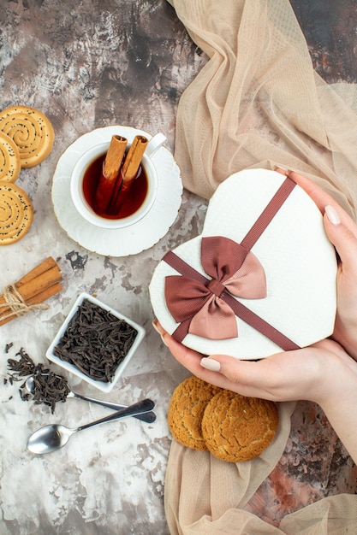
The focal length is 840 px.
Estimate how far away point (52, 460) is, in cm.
91.5
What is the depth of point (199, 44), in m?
0.93
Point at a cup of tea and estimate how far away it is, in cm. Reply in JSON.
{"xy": [133, 196], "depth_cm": 89.6}
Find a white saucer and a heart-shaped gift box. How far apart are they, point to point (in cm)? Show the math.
White saucer: pixel (122, 235), depth ≈ 89.8 cm
Heart-shaped gift box: pixel (251, 272), depth ≈ 81.8 cm
Offset across the image ≈ 13.6 cm
Depth offset = 89.8 − 81.8 = 8.0 cm
Total distance = √(offset across the image² + depth offset²) = √(13.6² + 8.0²) = 15.8 cm
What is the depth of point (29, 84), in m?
0.94
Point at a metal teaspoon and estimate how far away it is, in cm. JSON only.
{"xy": [107, 404], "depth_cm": 91.5}
